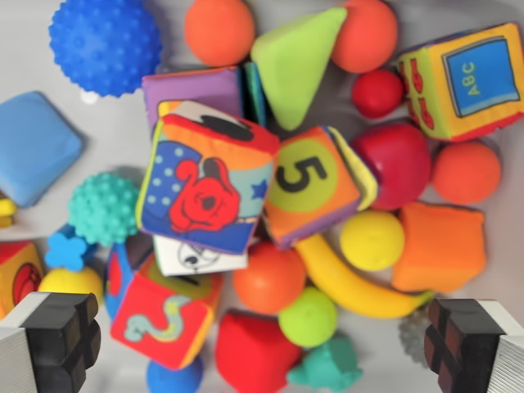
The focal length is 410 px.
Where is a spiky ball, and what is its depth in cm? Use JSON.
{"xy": [105, 41], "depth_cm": 31.6}
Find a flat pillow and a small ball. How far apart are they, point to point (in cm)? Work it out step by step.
Flat pillow: pixel (33, 146), depth ≈ 38.3 cm
Small ball: pixel (372, 240), depth ≈ 39.1 cm
Offset in the image plane ≈ 32.5 cm
Depth offset = 39.1 - 38.3 = 0.8 cm
Total distance = sqrt(offset in the image plane^2 + depth offset^2) = sqrt(32.5^2 + 0.8^2) = 32.5 cm
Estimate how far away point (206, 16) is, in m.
0.33
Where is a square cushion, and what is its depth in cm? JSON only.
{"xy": [440, 246], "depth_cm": 41.9}
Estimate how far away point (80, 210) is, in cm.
37.4
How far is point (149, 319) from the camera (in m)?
0.39
